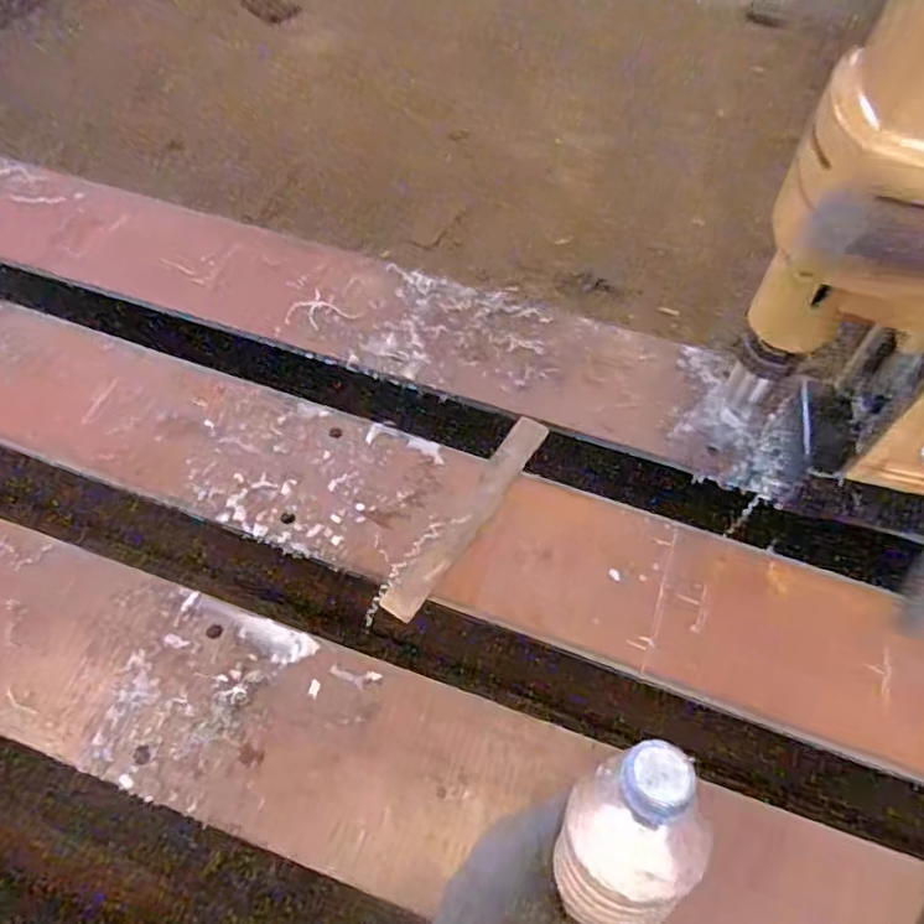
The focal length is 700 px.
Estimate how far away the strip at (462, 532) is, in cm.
62.6
